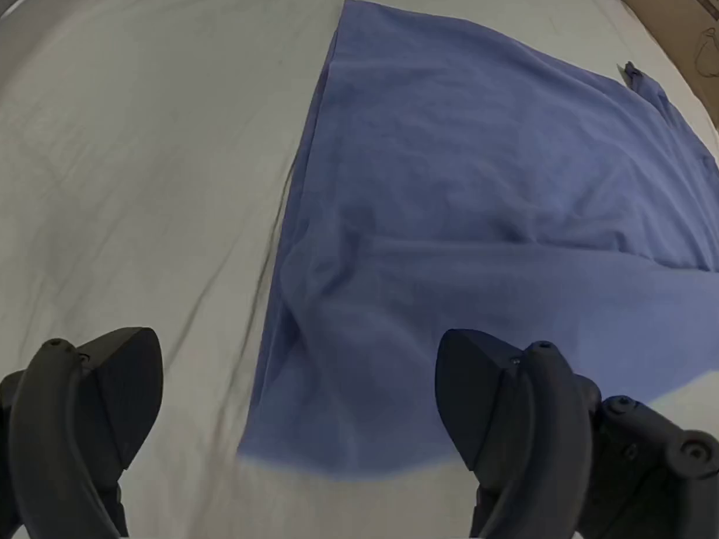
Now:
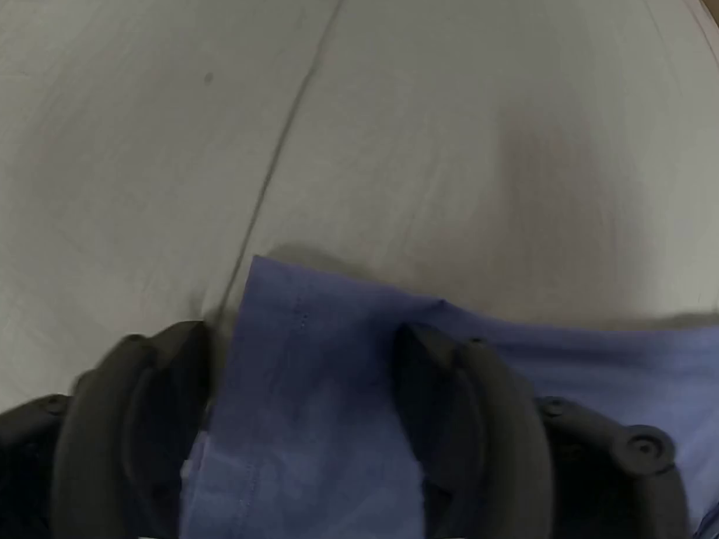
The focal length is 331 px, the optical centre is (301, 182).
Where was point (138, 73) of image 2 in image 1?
[242, 58]
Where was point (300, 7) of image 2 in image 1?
[322, 31]
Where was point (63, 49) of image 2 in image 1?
[183, 47]
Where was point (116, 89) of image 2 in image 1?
[231, 65]
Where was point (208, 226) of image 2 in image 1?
[298, 114]
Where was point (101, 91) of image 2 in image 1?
[221, 66]
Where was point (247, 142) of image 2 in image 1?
[310, 84]
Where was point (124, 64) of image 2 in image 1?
[232, 54]
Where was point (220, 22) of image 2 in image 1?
[282, 38]
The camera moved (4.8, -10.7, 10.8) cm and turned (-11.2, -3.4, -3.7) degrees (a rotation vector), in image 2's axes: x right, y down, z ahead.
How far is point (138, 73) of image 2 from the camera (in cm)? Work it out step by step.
Same point in image 1: (242, 58)
Lens distortion: too large to triangulate
Depth ~ 13.3 cm
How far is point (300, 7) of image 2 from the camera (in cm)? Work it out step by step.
Same point in image 1: (322, 31)
Lens distortion: too large to triangulate
Depth ~ 14.6 cm
